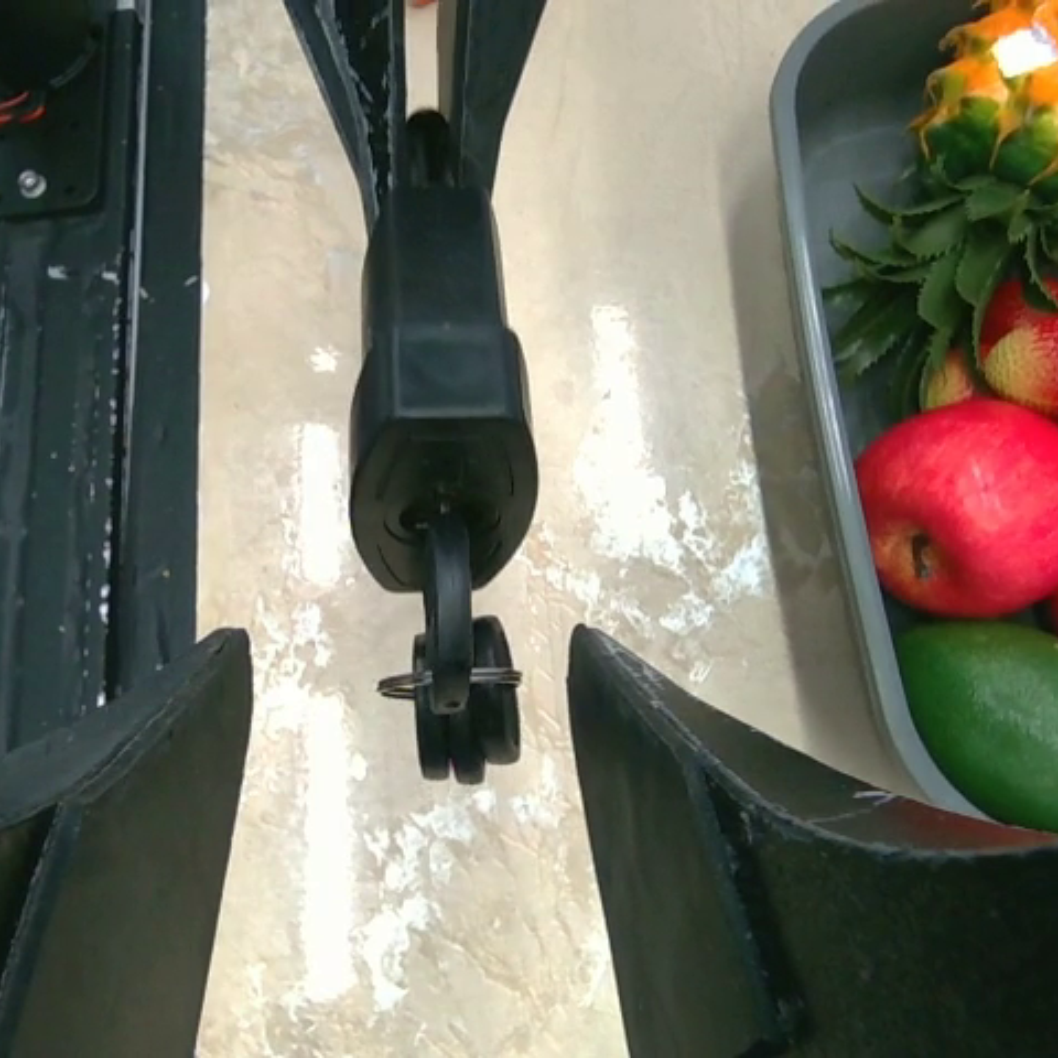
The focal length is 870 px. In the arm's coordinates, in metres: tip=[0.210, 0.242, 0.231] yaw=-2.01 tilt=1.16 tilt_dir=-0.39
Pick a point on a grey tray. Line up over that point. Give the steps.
Grey tray: at (847, 93)
Where the gripper would land: (475, 732)
Gap right in the image ≈ 0.174 m
Gap up in the image ≈ 0.276 m
Image right, in the arm's axes = (cos(yaw), sin(yaw)) = (cos(-2.01), sin(-2.01)) = (-0.425, -0.905)
Image up, in the arm's axes = (-sin(yaw), cos(yaw)) = (0.905, -0.425)
Move = gap right * image right + gap up * image up = 0.174 * (-0.425, -0.905) + 0.276 * (0.905, -0.425) = (0.176, -0.275) m
Goal = tip + move = (0.210, 0.242) + (0.176, -0.275) = (0.386, -0.033) m
Distance to move = sqrt(0.176^2 + (-0.275)^2) = 0.326 m
Lined up before moving (within 0.02 m)? 0.326 >= 0.02, so no
